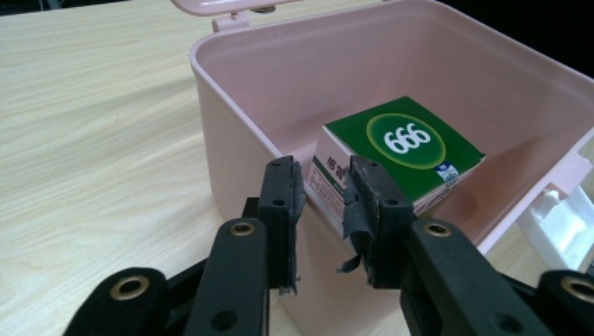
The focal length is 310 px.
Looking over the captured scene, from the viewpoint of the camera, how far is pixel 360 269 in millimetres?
90

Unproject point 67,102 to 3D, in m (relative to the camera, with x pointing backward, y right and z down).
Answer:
(-0.289, -0.220, -0.063)

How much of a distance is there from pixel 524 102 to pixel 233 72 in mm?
212

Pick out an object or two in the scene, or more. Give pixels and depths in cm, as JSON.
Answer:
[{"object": "green carton", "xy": [402, 150], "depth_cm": 19.2}]

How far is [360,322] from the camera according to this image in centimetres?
13.2

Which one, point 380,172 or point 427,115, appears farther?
point 427,115

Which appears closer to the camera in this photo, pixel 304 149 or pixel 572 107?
pixel 572 107

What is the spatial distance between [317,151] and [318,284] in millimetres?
107

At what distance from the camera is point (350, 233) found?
82 millimetres

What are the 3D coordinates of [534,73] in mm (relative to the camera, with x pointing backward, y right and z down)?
(-214, 169, -67)

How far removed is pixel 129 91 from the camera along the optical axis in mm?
312

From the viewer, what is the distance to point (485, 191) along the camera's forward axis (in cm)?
26.7

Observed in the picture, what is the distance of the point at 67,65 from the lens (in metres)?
0.33

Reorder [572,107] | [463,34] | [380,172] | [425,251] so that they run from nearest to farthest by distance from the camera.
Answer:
[425,251] < [380,172] < [572,107] < [463,34]

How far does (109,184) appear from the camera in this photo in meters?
0.24

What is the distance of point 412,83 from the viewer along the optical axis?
28.5 cm

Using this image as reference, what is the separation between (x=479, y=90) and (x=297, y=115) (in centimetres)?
14.9

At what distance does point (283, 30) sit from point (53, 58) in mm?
296
